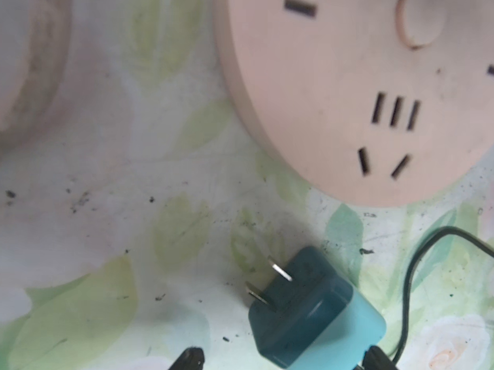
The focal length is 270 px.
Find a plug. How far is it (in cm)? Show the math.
Pixel: (317, 325)
Endpoints: (271, 361), (351, 283)
Apparent size = √((351 − 271)² + (361 − 283)²) = 112 px
Actual size ≈ 4.0 cm
Distance from the camera = focal length × actual size ÷ apparent size = 270 × 4.0 ÷ 112 = 9.6 cm
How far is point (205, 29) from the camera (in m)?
0.081
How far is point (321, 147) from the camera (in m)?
0.074
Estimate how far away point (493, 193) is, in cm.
14.4
